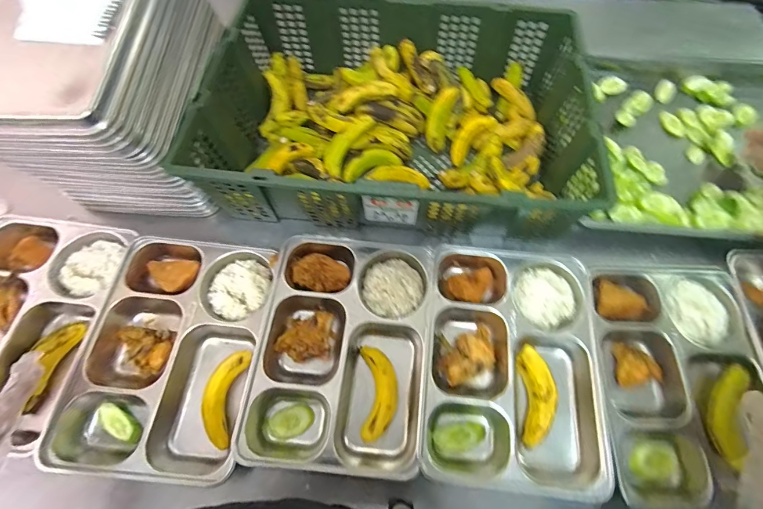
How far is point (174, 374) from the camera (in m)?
0.472
